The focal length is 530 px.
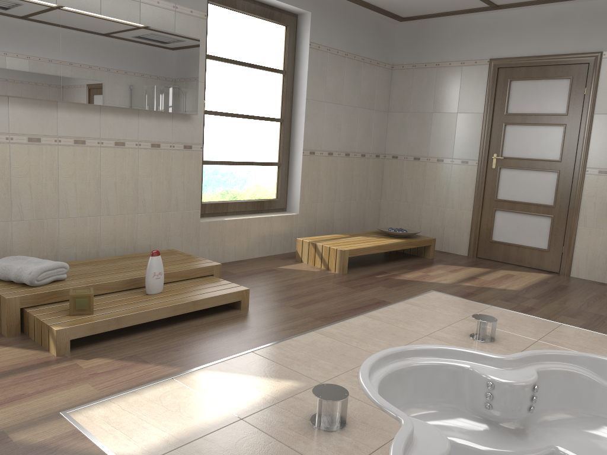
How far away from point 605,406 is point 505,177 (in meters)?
3.05

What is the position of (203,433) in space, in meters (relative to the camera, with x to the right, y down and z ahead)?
(-0.38, 0.79, 2.01)

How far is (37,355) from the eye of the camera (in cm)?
261

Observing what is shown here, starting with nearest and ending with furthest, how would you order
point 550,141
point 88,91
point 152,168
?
point 88,91 < point 152,168 < point 550,141

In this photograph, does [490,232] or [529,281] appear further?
[490,232]

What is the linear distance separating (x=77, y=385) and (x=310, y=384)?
1.04 meters

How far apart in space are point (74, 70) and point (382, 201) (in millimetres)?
4045

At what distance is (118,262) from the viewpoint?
368 cm

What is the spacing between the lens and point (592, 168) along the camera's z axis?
4974 mm

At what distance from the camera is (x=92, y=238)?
3.86 m

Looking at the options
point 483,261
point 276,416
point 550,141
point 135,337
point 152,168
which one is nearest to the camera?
point 276,416

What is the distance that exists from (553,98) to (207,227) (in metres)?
3.60

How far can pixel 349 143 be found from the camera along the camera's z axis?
5.95 m

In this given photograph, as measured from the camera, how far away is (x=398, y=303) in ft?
12.8

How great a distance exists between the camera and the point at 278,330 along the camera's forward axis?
3165 mm

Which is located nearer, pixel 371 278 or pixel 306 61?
pixel 371 278

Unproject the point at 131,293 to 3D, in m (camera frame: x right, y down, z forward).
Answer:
(-1.06, 0.41, 3.26)

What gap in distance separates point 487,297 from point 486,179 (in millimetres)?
1902

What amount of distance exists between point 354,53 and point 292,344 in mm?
3873

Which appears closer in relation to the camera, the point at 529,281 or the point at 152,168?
the point at 152,168

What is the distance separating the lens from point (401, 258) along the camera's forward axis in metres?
5.56

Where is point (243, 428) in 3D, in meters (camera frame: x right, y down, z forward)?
(-0.24, 0.79, 2.06)

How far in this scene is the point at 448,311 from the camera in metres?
3.77
